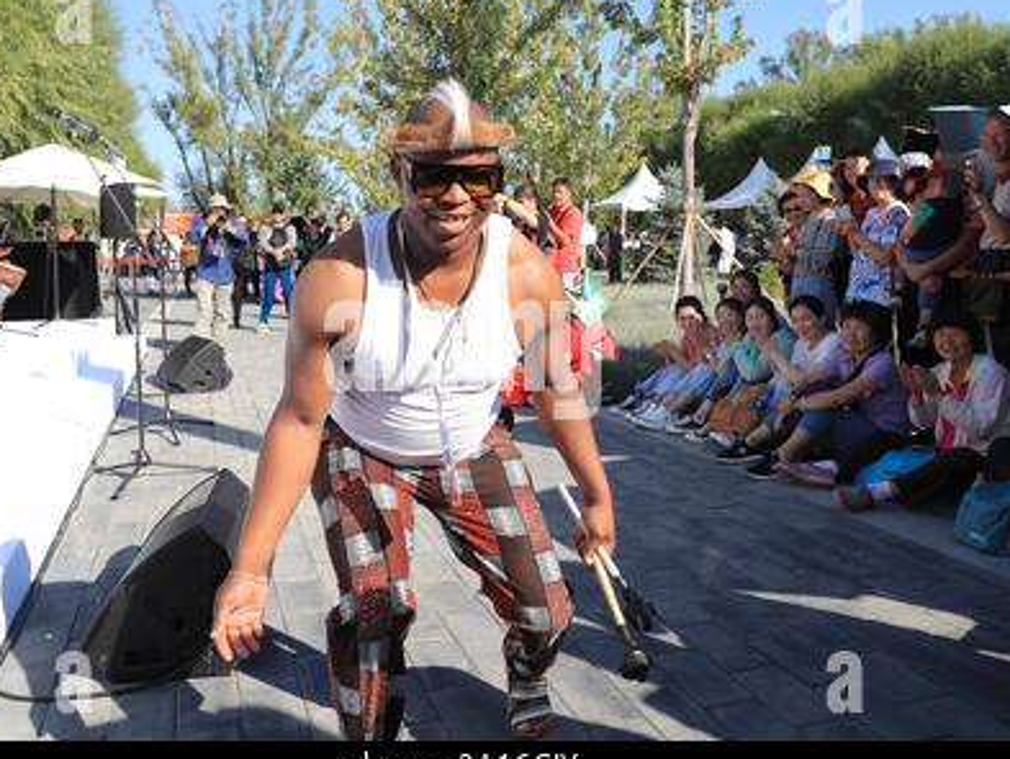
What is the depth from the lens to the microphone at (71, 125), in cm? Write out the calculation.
Edge pixels: (47, 107), (98, 139)
Actual size across the line of sight ≈ 35.4 cm
Size in the image = √((98 - 47)² + (139 - 107)²) = 60 px
Focal length ≈ 970 px
Distance from the camera = focal length · actual size / size in the image = 970 · 35.4 / 60 = 572.3 cm
